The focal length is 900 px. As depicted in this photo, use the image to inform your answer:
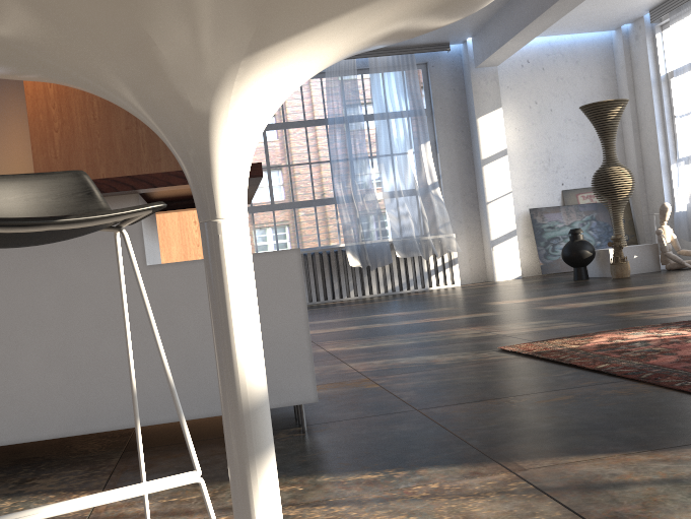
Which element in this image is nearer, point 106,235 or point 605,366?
point 106,235

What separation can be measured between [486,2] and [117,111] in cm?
431

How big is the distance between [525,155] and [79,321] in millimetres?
12920

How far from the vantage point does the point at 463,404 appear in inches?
135

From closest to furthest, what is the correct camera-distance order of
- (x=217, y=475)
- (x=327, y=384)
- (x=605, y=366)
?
1. (x=217, y=475)
2. (x=605, y=366)
3. (x=327, y=384)

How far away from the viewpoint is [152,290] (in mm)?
3111

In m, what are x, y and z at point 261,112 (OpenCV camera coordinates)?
(-0.09, -0.15, 0.92)

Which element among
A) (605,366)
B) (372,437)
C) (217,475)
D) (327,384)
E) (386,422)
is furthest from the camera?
(327,384)

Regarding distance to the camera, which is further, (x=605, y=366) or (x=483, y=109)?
(x=483, y=109)

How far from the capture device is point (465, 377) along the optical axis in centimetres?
414

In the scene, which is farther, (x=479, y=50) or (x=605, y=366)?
(x=479, y=50)

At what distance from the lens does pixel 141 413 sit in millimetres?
3095

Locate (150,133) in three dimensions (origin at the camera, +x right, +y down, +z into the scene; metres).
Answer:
(-1.13, -0.73, 5.18)

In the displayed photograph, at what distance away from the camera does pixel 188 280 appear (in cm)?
313

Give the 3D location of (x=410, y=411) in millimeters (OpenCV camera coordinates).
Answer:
(245, 575, 3394)

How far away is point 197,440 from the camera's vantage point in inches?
130

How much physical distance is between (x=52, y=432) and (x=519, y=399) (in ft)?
5.54

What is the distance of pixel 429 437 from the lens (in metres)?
2.88

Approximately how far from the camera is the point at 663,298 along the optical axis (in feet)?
24.2

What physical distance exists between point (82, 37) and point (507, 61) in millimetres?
15033

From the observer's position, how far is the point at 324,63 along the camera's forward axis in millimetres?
955

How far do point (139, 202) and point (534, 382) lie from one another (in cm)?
178

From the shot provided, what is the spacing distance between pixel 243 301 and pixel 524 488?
143cm
